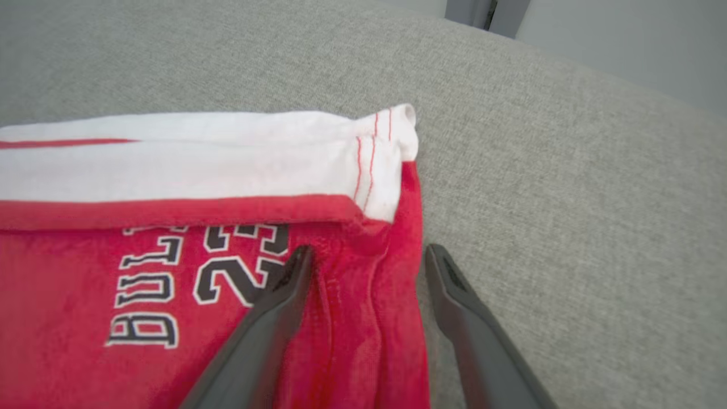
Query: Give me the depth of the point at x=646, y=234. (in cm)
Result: 8.6 cm
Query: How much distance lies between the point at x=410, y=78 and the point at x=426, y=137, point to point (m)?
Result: 0.035 m
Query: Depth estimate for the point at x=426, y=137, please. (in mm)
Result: 113 mm
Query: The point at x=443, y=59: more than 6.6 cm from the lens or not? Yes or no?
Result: Yes
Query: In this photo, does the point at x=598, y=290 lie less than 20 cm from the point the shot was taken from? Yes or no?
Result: Yes
